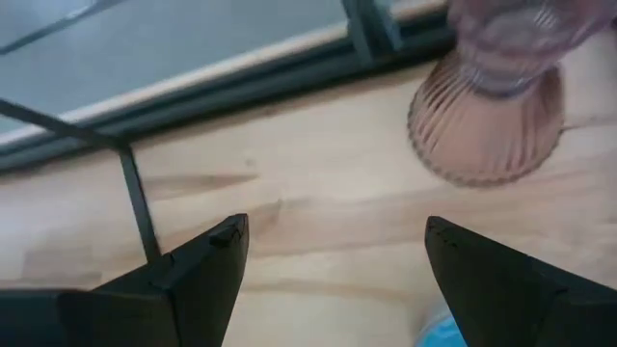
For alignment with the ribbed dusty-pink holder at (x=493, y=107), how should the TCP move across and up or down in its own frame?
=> 8.3 centimeters to the right and 3.1 centimeters up
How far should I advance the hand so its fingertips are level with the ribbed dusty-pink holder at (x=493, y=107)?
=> roughly 6.5 centimeters
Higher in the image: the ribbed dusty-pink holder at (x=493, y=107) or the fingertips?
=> the ribbed dusty-pink holder at (x=493, y=107)
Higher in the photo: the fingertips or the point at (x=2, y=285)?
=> the fingertips
